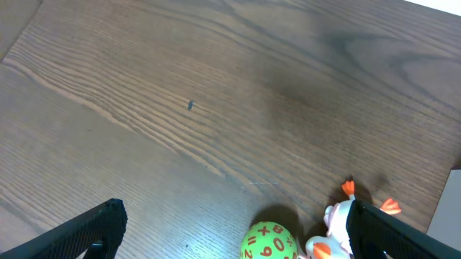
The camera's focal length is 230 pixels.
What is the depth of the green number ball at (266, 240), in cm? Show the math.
Physical size ~ 6.1 cm
Edges: (242, 240), (295, 240)
Apparent size = 295 - 242 = 53 px
Depth = focal length * physical size / apparent size = 230 * 6.1 / 53 = 26.5 cm
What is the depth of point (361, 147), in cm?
31.3
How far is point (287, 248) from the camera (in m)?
0.253
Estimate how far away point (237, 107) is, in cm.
34.7
